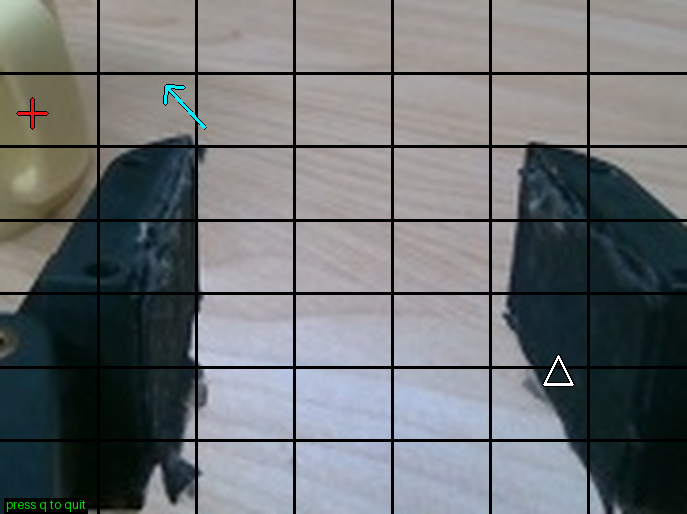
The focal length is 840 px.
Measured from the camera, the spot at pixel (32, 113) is 19.7 cm away.
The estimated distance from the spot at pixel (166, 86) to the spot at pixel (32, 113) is 11.2 cm.
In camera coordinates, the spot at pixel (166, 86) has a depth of 30.5 cm.
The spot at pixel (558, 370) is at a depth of 9.4 cm.
